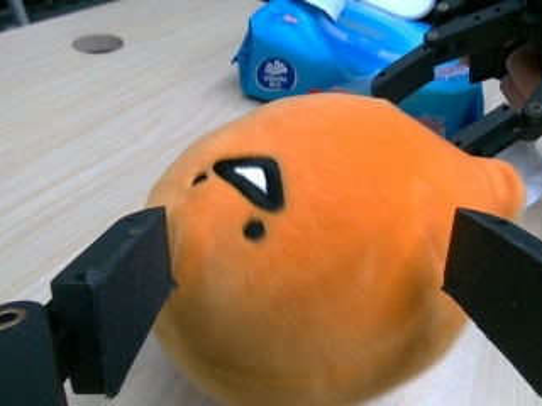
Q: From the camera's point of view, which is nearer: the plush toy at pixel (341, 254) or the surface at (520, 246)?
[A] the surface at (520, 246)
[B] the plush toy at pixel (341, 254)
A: [A]
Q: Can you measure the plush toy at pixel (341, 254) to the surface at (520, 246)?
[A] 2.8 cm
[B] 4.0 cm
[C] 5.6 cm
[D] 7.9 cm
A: [C]
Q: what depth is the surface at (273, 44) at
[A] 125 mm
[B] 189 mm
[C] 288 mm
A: [C]
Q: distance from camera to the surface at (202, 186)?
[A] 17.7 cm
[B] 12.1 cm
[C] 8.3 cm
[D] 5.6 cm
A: [B]
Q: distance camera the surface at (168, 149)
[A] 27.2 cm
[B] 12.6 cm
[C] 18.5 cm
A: [A]
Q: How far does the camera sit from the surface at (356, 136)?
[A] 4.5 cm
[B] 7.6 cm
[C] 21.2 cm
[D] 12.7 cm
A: [D]
